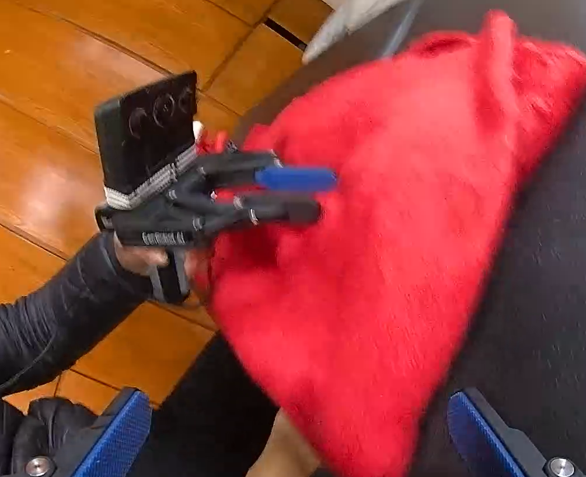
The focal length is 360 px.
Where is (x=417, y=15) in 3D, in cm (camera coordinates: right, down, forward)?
(16.8, -31.4, 40.9)

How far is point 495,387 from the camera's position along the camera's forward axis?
0.124 metres

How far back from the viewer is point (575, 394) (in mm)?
91

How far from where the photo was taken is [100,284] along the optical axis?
0.333 metres

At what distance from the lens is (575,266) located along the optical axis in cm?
11.6

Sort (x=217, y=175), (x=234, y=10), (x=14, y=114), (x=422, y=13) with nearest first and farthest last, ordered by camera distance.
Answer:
(x=217, y=175) < (x=422, y=13) < (x=14, y=114) < (x=234, y=10)

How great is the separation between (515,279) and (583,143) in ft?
0.273

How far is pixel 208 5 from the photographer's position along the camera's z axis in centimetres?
126.8

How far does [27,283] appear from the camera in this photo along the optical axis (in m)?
1.062

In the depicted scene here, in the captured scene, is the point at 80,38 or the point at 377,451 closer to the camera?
the point at 377,451

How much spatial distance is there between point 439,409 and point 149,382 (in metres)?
1.380

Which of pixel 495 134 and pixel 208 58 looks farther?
pixel 208 58

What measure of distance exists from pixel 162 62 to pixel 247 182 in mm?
1245

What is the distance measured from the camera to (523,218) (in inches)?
6.00

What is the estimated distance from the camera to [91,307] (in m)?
0.344

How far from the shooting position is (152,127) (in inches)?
9.02

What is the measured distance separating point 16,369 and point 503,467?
49.1cm

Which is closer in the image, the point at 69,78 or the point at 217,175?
the point at 217,175

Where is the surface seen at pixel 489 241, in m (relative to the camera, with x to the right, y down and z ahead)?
(0.090, -0.001, 0.148)

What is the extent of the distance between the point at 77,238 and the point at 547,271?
136.3cm

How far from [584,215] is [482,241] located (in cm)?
5.3

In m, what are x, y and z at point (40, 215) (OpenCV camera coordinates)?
(-0.919, -0.111, 1.082)

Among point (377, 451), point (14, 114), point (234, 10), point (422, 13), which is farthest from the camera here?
point (234, 10)
